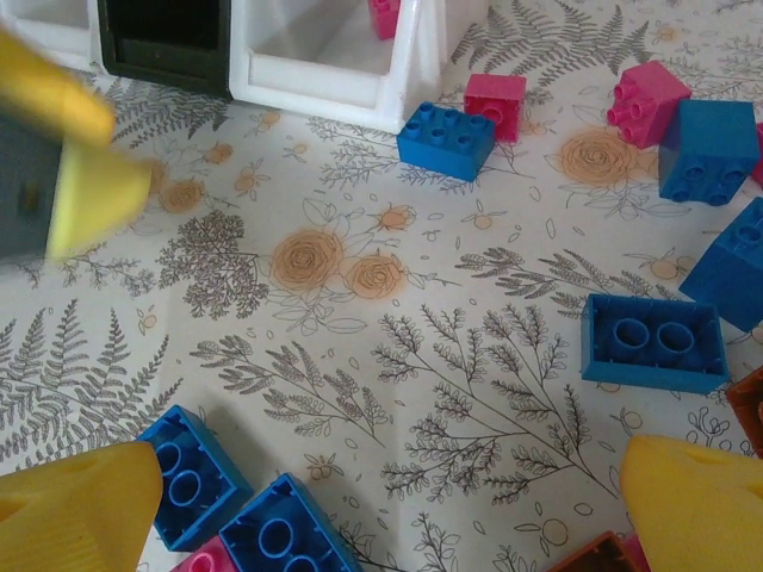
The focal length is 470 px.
Going by the image alone, is the magenta brick located at (647,92) on the right or the left of the blue lego located at (448,142)? Format: JSON
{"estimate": "right"}

which way do i move the gripper sideways to get away from the blue brick located at (661,344)? Format: JSON
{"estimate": "left"}

Which way, up or down in the image, would the blue brick located at (661,344) have to slide to end up at the blue lego located at (448,142)? Format: JSON
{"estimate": "up"}

